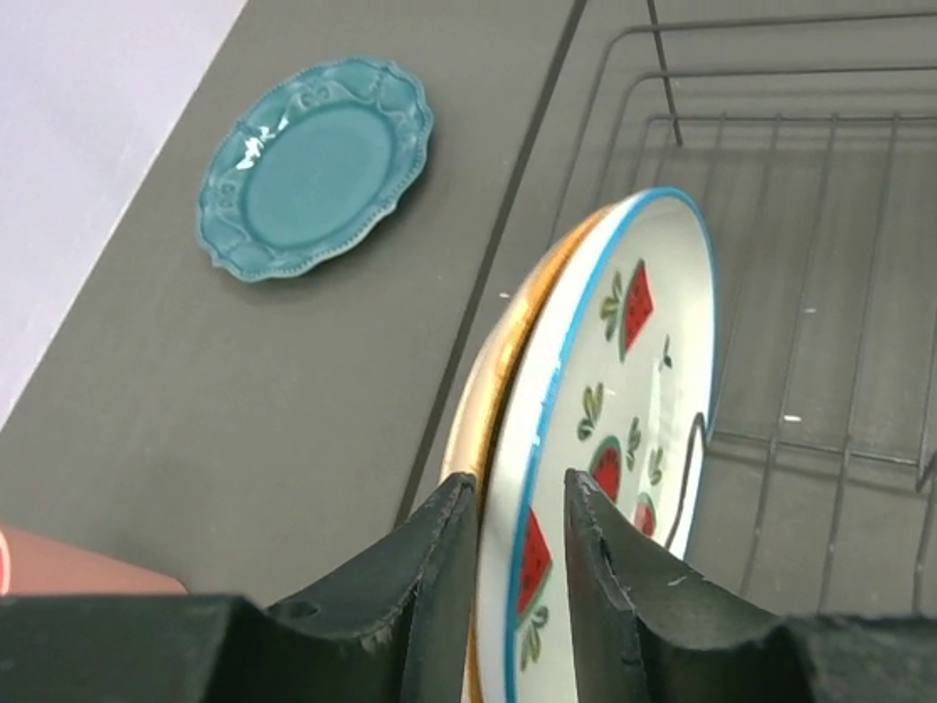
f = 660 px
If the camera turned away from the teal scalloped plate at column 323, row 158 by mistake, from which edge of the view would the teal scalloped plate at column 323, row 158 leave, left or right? left
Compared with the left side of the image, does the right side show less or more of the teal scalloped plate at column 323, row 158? less
